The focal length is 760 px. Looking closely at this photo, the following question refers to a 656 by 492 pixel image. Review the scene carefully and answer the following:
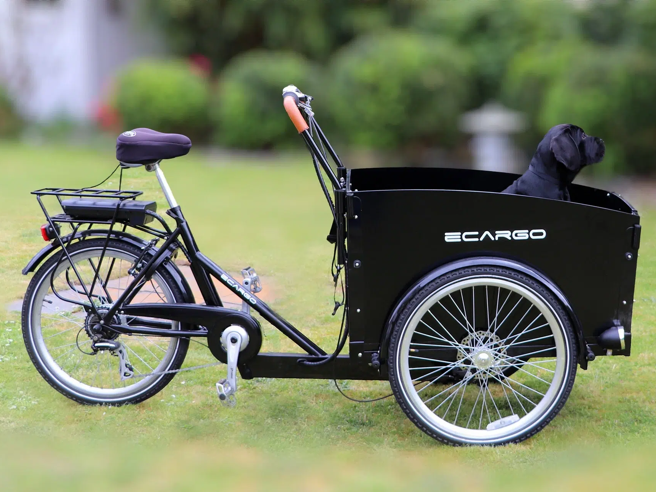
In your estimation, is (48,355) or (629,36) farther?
(629,36)

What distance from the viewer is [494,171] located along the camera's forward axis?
3.84 meters

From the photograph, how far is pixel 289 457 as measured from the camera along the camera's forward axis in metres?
3.10

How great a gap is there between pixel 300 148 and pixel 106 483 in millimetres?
10214

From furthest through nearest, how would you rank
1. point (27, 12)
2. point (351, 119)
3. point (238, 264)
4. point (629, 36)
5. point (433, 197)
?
point (27, 12) → point (351, 119) → point (629, 36) → point (238, 264) → point (433, 197)

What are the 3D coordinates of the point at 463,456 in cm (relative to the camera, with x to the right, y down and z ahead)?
(55, 85, 306)

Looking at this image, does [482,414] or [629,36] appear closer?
[482,414]

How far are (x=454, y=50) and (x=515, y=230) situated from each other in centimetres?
928

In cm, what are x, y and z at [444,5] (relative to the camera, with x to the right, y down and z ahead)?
(194, -400, 1265)

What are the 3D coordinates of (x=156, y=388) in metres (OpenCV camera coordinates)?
(-0.79, 0.65, 3.48)

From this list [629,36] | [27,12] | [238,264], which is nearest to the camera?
[238,264]

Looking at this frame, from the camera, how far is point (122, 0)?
49.1 ft

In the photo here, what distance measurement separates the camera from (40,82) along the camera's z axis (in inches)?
573

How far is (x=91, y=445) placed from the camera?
316cm

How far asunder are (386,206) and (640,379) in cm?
179

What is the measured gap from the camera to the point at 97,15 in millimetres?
14482

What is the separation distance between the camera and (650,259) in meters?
4.67

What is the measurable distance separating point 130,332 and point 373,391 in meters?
1.22

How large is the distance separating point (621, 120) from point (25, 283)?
696 centimetres

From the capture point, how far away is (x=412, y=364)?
10.9 ft

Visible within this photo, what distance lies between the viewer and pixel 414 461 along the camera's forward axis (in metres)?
3.05

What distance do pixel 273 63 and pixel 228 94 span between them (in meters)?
0.91
